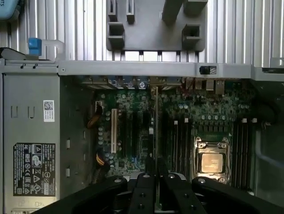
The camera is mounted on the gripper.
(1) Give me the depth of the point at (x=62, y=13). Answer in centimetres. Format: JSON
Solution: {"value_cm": 36.3}
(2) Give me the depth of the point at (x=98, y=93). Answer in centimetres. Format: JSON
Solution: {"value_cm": 35.0}
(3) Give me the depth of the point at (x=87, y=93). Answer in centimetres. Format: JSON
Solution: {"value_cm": 30.6}
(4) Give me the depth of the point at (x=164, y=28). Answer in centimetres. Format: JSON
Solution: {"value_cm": 36.2}
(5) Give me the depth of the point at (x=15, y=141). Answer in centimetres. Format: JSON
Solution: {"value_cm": 20.4}
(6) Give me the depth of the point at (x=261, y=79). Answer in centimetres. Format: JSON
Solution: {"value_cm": 21.7}
